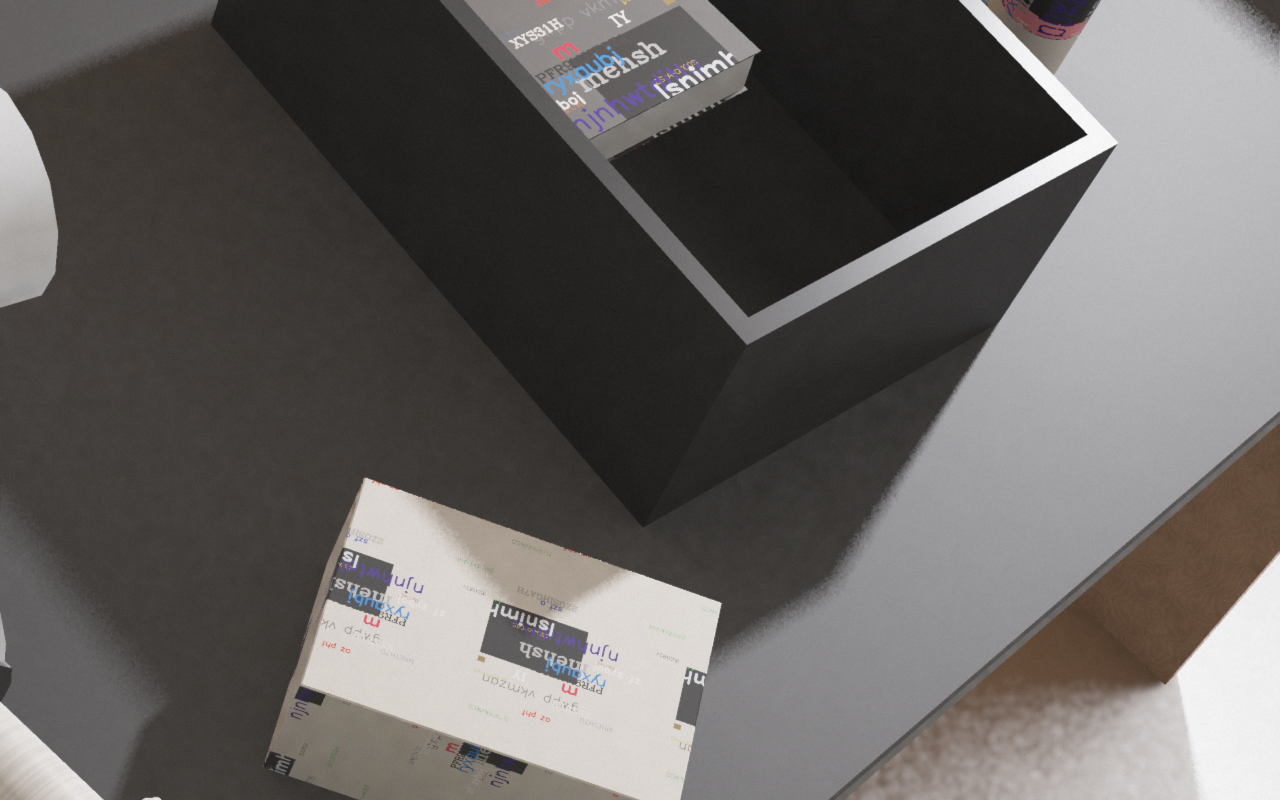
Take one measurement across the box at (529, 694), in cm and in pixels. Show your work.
Physical span ~ 19.6 cm
Edges: (309, 621), (690, 748)
Span in pixels = sqrt((690 - 309)**2 + (748 - 621)**2) = 402 px
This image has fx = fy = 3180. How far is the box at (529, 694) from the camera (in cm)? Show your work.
Depth = focal length * physical span / span in pixels = 3180 * 19.6 / 402 = 155.0 cm
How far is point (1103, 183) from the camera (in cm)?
201.4
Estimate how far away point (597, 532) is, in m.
1.727
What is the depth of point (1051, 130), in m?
1.801
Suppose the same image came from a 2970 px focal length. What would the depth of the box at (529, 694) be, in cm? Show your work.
Depth = focal length * physical span / span in pixels = 2970 * 19.6 / 402 = 144.8 cm
